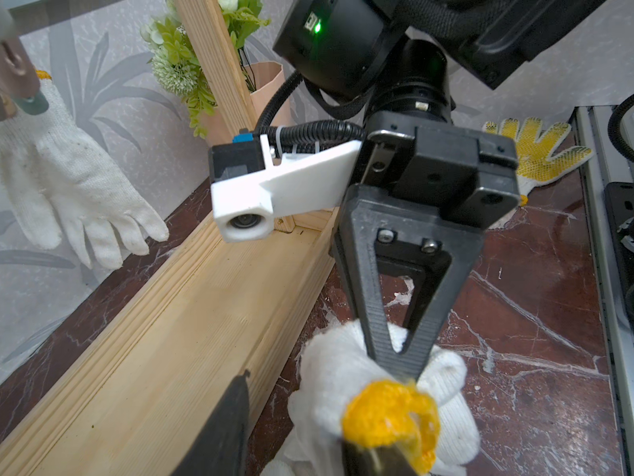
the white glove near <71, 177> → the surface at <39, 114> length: 2.4 inches
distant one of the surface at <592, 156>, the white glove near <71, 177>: the surface at <592, 156>
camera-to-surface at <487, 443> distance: 9.6 inches
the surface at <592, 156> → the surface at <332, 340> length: 21.4 inches
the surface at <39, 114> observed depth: 6.9 inches
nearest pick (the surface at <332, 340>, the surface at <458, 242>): the surface at <332, 340>
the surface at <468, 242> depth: 5.3 inches
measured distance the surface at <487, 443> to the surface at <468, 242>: 8.4 inches
